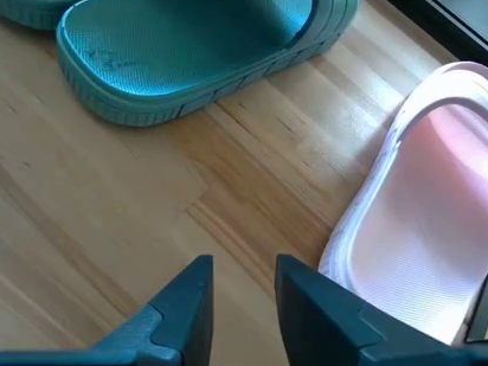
(1) After a horizontal flip of the picture, would the pink slide @ [457, 191] sit further to the right or left than the green slide @ [162, 49]?
(a) right
(b) left
Solution: (b) left
(2) If you number the objects in this photo along a horizontal line so that the green slide @ [162, 49] gets a smaller number than the pink slide @ [457, 191], do you start counting from the left or right?
(a) left
(b) right
Solution: (a) left
